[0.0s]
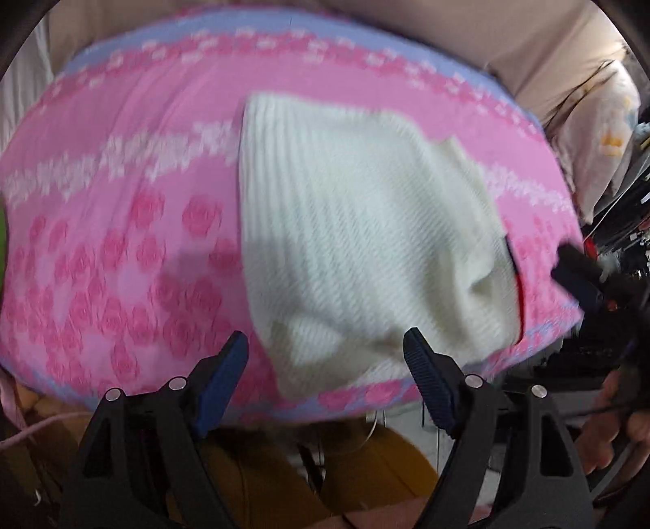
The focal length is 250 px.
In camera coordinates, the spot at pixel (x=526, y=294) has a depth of 26 centimeters.
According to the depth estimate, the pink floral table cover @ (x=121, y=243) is 16 centimeters from the camera.
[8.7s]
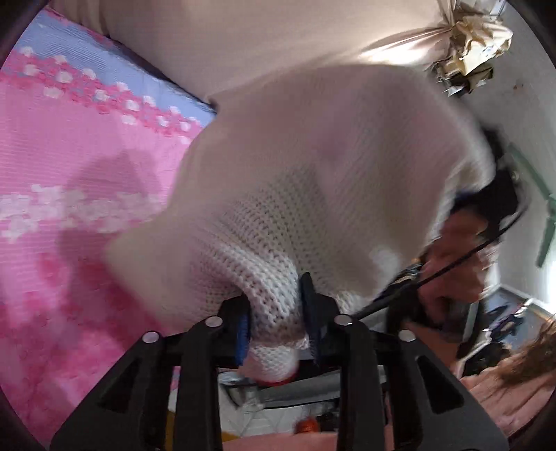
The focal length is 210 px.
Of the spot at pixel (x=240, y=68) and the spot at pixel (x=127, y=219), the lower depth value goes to the spot at pixel (x=127, y=219).
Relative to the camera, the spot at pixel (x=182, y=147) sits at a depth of 47 centimeters.
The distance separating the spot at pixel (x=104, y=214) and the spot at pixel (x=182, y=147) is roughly 32 centimeters.
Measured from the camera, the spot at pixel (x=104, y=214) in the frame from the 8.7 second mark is 21 centimeters away.
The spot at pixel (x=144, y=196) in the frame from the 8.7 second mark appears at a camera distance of 30 centimeters.
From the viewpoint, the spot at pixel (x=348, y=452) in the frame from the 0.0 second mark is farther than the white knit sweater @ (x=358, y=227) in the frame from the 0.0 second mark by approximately 18 centimeters.
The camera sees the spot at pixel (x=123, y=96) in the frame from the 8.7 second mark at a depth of 30 centimeters.
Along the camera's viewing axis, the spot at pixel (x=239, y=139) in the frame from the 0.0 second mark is 22 centimeters out.
